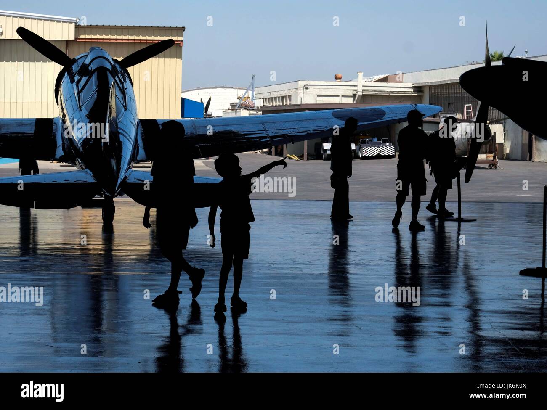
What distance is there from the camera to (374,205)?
1847 centimetres

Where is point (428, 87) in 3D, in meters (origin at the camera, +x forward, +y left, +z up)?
(59.62, -13.54, 10.26)

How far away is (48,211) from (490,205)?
11461mm

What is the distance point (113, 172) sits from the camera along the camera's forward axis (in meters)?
11.3

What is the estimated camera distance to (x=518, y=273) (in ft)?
28.9

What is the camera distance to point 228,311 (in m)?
6.68

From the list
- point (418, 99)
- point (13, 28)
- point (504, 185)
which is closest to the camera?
point (504, 185)

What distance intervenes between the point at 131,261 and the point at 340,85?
55405mm

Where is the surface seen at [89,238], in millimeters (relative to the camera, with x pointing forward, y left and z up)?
(11766, 3165, -579)

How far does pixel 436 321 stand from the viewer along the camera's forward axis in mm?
6344

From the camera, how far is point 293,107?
54656 millimetres

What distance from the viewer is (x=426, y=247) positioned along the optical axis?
11016 mm

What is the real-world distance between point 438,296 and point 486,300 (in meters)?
0.51

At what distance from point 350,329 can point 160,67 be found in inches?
1410

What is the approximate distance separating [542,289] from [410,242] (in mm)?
3833

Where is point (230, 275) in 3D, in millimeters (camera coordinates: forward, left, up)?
(8719, 544, -901)

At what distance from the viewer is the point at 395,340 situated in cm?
566

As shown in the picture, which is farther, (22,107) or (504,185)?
(22,107)

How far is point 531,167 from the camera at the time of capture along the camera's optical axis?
40.4 metres

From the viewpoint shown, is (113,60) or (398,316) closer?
(398,316)

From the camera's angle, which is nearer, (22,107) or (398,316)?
(398,316)

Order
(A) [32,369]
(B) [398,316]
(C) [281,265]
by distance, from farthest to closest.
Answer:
(C) [281,265] > (B) [398,316] > (A) [32,369]

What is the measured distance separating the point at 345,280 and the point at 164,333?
121 inches
